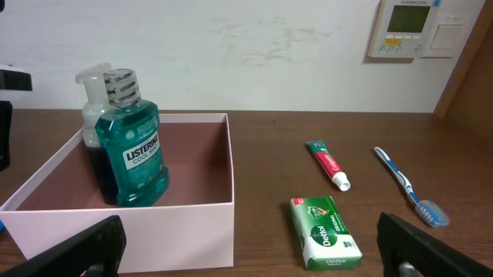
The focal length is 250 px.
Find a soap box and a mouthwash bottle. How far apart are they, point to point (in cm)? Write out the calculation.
Soap box: at (331, 250), depth ≈ 25.2 cm
Mouthwash bottle: at (127, 125), depth ≈ 26.2 cm
Difference across the image ≈ 24.7 cm
Depth difference = 26.2 - 25.2 = 1.0 cm
Total distance = √(difference across the image² + depth difference²) = √(24.7² + 1.0²) = 24.7 cm
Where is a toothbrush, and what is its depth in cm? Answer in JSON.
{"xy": [434, 215], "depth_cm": 32.0}
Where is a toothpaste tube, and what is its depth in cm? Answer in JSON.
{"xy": [317, 147], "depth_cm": 45.9}
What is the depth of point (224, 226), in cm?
22.3
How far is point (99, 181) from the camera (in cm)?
30.6
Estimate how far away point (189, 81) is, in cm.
59.1
